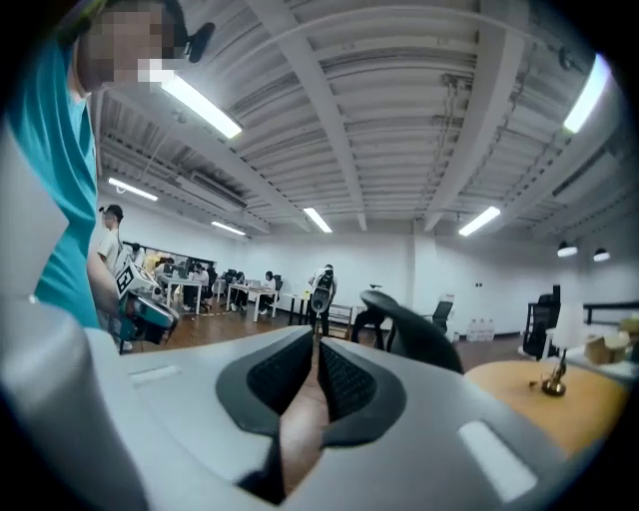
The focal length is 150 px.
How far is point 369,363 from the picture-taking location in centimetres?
6.3

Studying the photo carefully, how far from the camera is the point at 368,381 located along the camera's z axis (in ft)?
0.181

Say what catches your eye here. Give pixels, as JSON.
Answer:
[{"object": "headrest", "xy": [411, 337]}]
